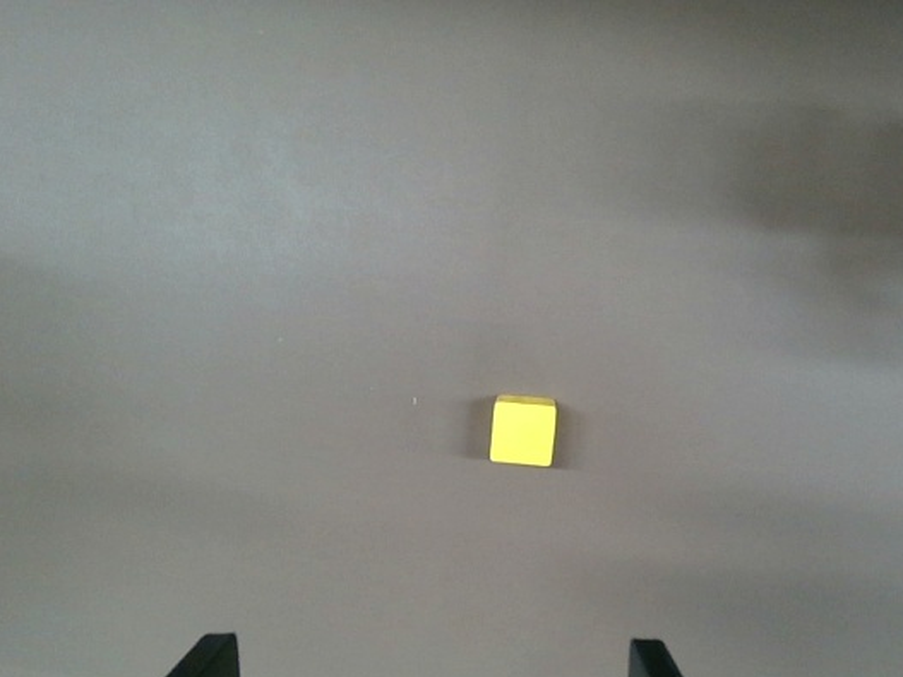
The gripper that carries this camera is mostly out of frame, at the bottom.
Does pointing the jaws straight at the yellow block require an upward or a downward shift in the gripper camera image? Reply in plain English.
Head up to aim at the yellow block.
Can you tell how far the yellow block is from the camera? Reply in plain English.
The depth is 21.0 inches.
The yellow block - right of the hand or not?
yes
